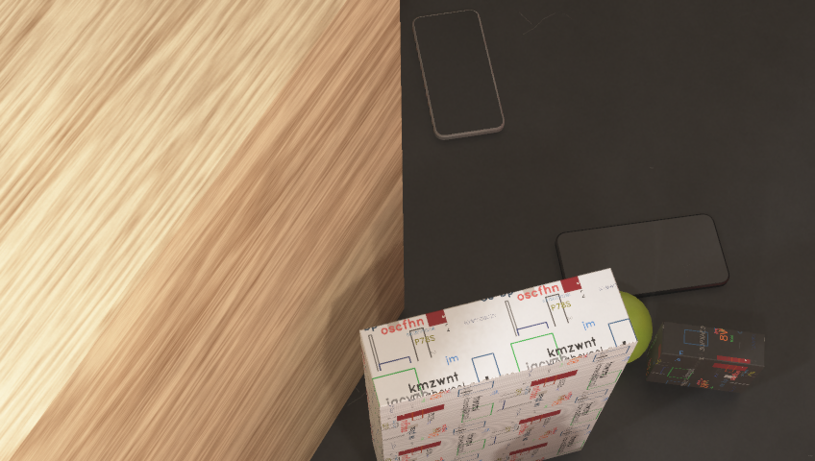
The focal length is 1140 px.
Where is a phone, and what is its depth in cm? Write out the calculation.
Pixel: (457, 75)
Opposite edges: (424, 81), (491, 67)
Span in pixels = sqrt((491 - 424)^2 + (81 - 67)^2) = 68 px
Physical span ≈ 7.2 cm
Distance = focal length * physical span / span in pixels = 1140 * 7.2 / 68 = 120.7 cm
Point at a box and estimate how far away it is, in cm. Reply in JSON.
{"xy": [498, 374], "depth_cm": 76.6}
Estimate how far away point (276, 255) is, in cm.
67.6
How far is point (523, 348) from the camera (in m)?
0.773
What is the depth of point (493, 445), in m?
0.933
